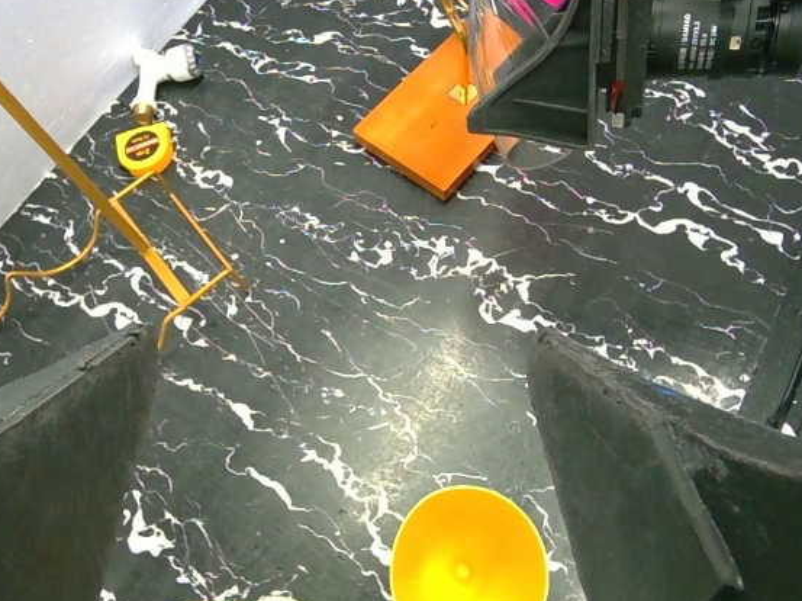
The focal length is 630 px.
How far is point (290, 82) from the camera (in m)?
0.705
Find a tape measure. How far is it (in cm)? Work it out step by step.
Position in the image: (145, 142)
Edges: (117, 157), (172, 144)
Apparent size = √((172 − 117)² + (157 − 144)²) = 57 px
True size ≈ 6.1 cm
Distance = focal length × true size / apparent size = 630 × 6.1 / 57 = 67.4 cm
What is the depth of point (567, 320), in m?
0.541
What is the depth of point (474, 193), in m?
0.609
